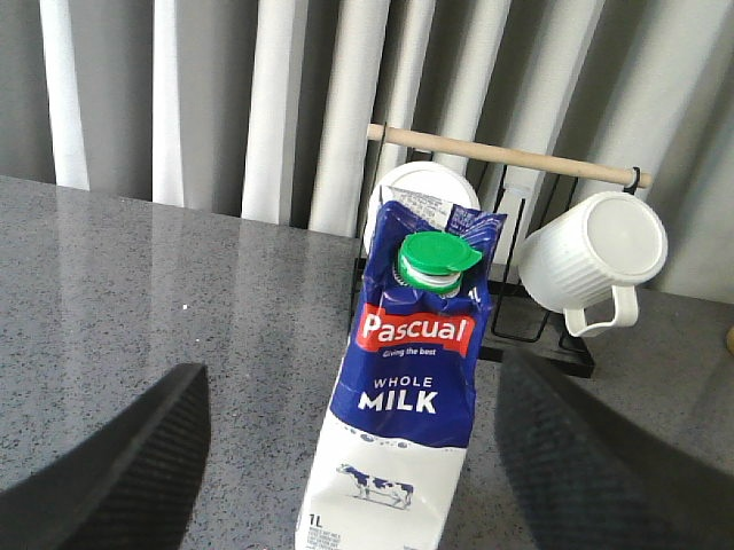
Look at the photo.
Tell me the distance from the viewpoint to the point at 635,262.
Close to 0.420 m.

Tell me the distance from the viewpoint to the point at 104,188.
Close to 0.674 m.

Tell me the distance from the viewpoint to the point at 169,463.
Close to 0.087 m.

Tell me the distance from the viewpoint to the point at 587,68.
Close to 0.592 m.

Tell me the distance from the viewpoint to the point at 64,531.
Close to 0.061 m.

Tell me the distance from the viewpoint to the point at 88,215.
Close to 0.613 m.

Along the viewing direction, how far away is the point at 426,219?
The point at 426,219 sits about 0.270 m away.

